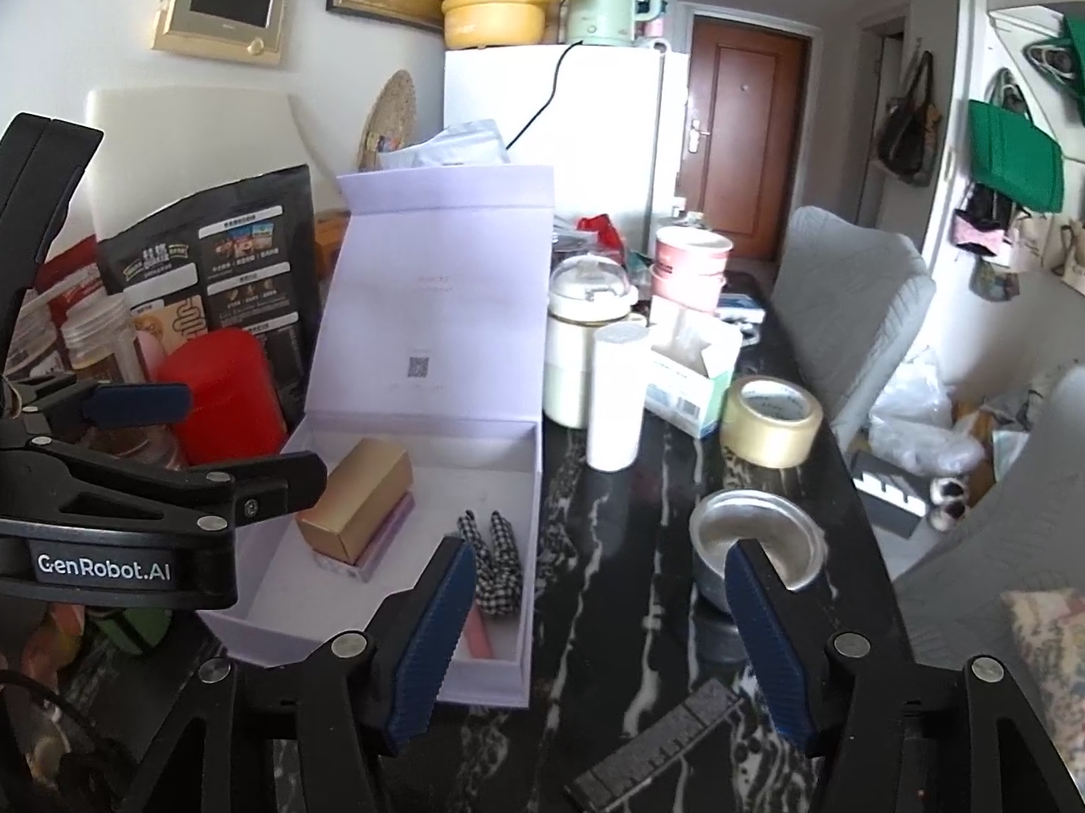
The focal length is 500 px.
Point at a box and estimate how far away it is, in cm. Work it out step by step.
Location: (684, 393)
Endpoints: (668, 420), (699, 312)
Size in pixels = sqrt((699 - 668)**2 + (420 - 312)**2) = 112 px
Actual size ~ 11.9 cm
Distance = focal length * actual size / size in pixels = 500 * 11.9 / 112 = 53.1 cm
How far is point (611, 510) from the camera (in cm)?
41.9
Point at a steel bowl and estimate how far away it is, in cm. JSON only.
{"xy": [729, 517], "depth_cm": 36.9}
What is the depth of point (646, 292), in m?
0.55
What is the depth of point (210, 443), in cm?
29.7
